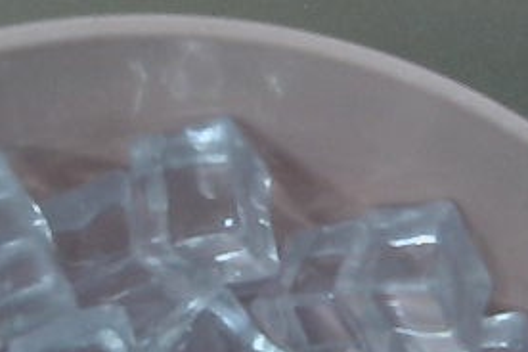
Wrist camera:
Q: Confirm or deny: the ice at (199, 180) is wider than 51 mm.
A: no
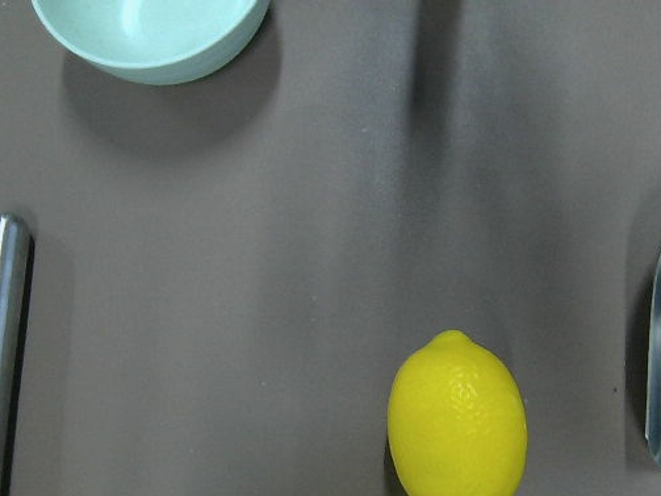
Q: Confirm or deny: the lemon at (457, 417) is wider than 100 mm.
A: no
